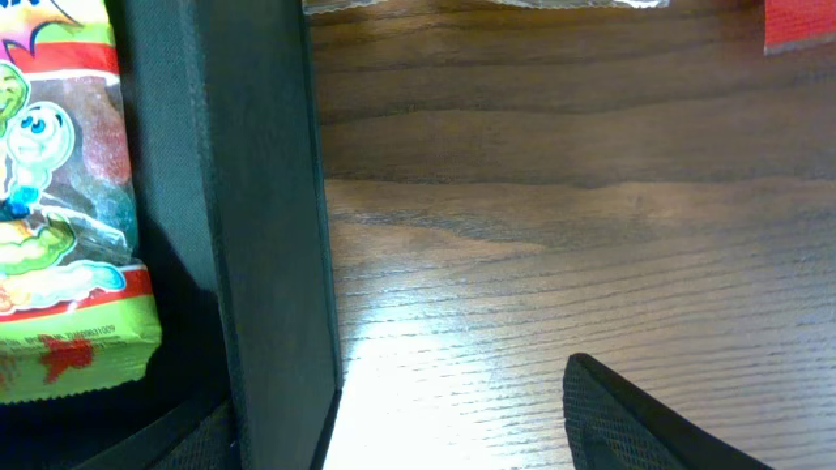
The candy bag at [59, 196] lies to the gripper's left.
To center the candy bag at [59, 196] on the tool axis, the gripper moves 10.3 centimeters to the left and 3.0 centimeters up.
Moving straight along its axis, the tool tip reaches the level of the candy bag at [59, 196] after 4.3 centimeters.
